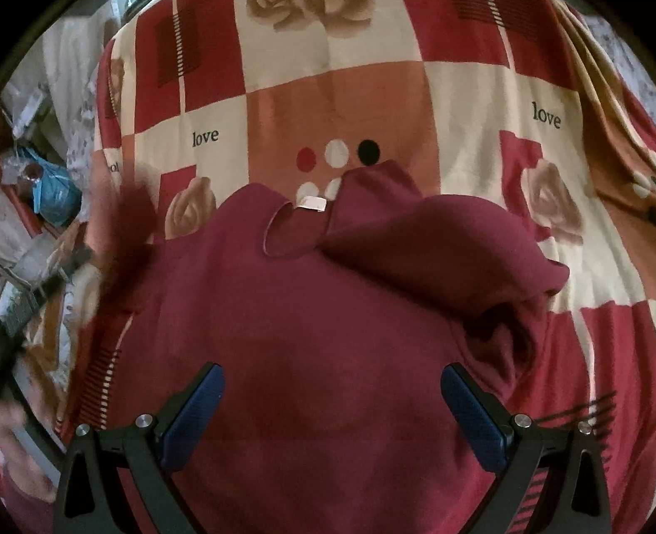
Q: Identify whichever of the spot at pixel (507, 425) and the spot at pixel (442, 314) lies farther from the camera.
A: the spot at pixel (442, 314)
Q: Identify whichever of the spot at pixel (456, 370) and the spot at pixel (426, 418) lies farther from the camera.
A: the spot at pixel (426, 418)
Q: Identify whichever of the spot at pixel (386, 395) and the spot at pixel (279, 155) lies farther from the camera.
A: the spot at pixel (279, 155)
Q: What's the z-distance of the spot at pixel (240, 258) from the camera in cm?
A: 26.4 cm
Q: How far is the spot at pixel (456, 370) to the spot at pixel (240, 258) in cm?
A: 23.4 cm
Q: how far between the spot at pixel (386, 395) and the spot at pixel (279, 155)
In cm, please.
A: 31.7 cm
